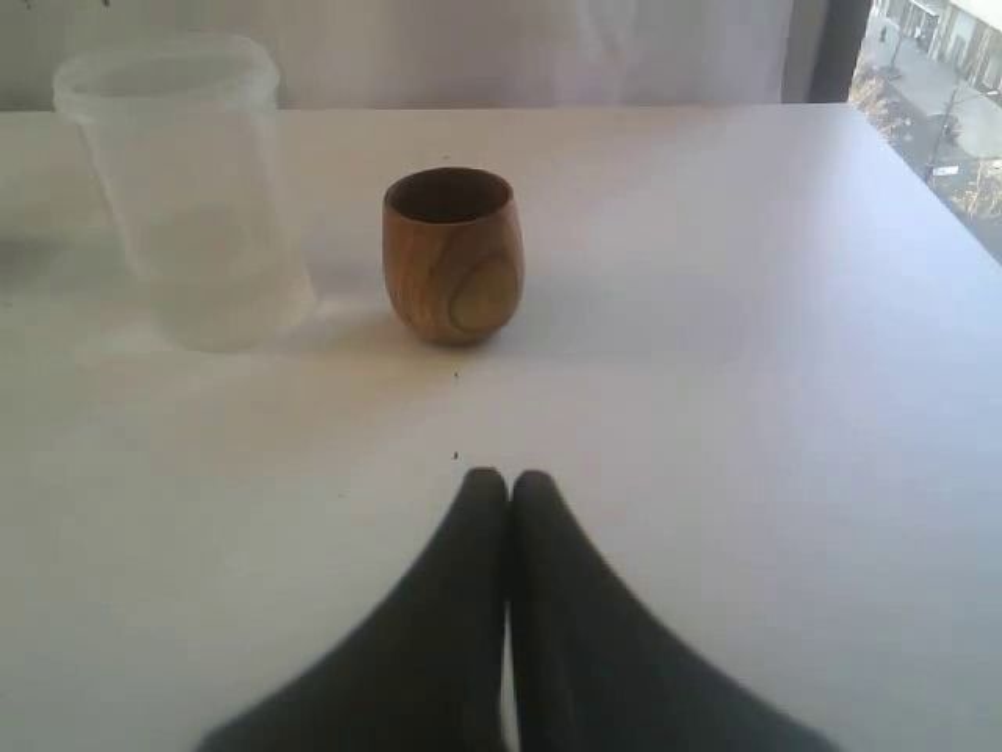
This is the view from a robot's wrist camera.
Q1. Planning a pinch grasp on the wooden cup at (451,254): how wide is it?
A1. 8.0 cm

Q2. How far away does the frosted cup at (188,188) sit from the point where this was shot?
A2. 39.6 cm

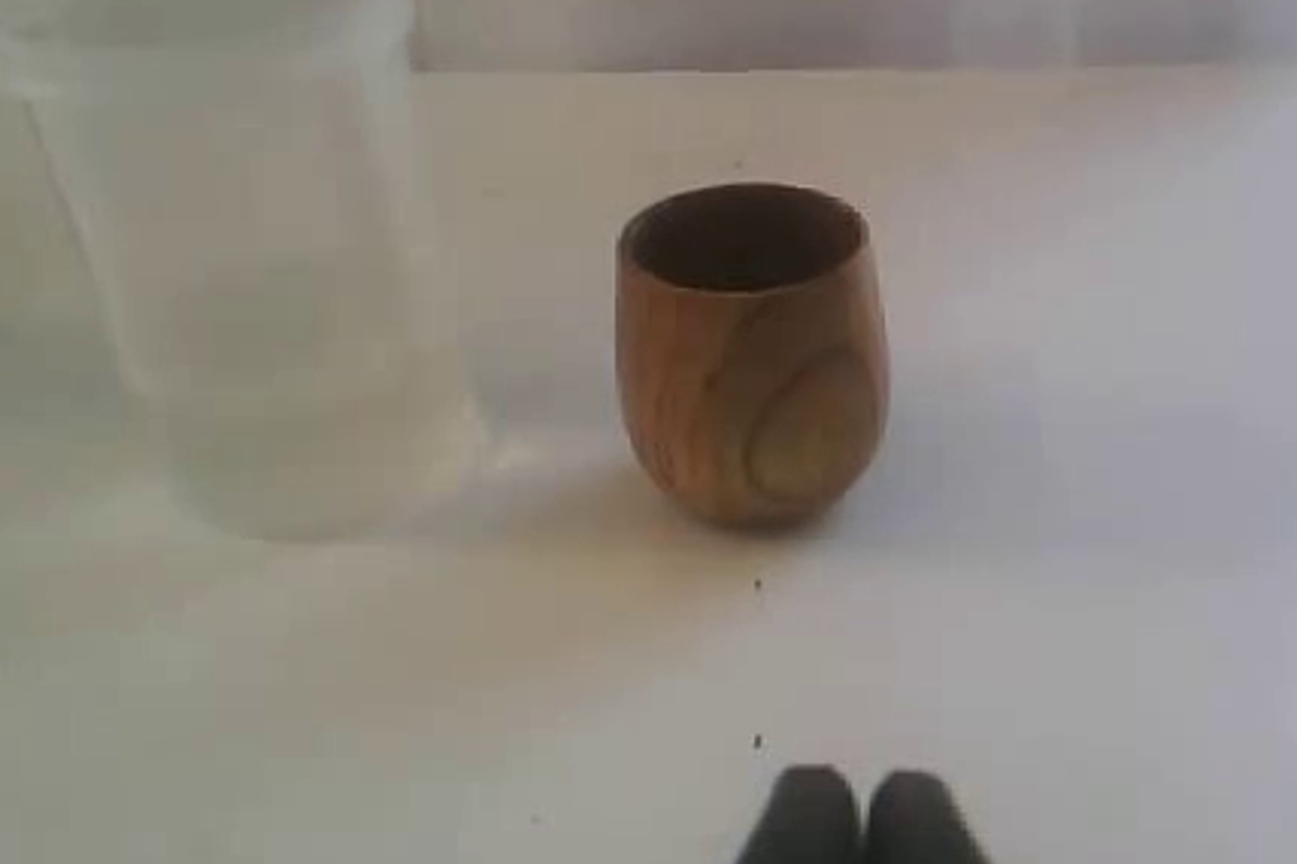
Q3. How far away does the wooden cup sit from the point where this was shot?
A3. 41.2 cm

